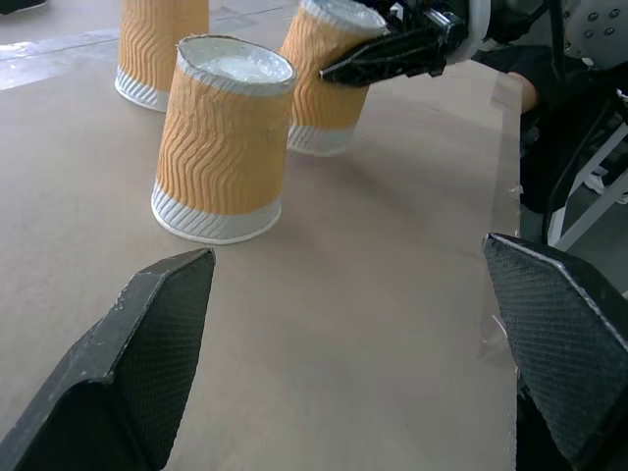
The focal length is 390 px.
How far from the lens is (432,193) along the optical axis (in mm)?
297

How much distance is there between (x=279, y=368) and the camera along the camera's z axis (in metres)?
0.16

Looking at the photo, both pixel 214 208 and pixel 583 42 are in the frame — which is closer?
pixel 214 208

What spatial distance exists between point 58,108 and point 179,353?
0.24m

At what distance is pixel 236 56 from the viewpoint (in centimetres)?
18.7

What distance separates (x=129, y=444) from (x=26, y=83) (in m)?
0.29

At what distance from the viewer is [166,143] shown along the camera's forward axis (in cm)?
18.5

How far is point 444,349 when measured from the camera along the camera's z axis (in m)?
0.19

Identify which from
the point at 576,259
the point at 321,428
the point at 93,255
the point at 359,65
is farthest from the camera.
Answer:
the point at 359,65

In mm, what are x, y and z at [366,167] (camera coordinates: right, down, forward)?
(40, -53, 298)

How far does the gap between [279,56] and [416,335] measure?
0.504 feet

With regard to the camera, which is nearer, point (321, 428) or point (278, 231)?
point (321, 428)

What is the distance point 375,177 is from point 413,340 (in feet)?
0.46

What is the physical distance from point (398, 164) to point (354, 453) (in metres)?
0.23

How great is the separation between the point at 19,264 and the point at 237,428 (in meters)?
0.11

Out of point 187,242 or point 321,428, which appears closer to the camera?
point 321,428

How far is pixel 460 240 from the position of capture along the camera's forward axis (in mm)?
262

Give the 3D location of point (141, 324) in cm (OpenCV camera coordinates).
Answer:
(-2.8, 1.4, 6.3)

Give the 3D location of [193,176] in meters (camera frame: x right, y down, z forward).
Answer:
(-0.057, -0.029, 0.185)

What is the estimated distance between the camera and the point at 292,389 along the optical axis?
15.3 cm

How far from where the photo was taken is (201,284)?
0.297 ft

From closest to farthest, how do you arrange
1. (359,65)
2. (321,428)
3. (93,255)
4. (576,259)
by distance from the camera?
(576,259) < (321,428) < (93,255) < (359,65)

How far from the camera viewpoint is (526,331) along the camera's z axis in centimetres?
8.1
